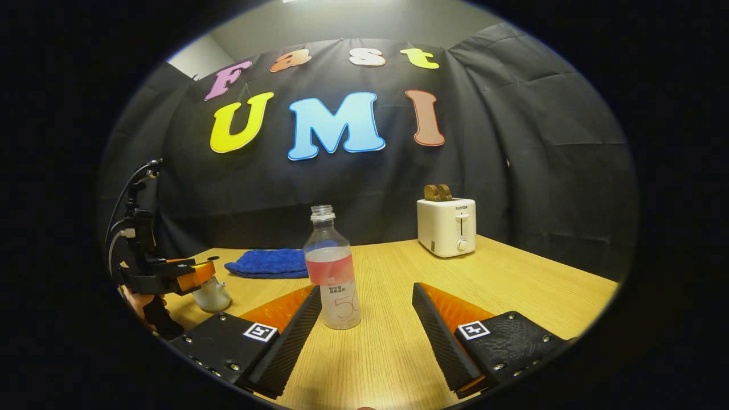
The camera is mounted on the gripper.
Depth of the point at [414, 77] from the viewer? I'd say 0.632m.
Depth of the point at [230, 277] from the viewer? I'd say 0.365m.
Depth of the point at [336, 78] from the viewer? I'd say 0.619m.
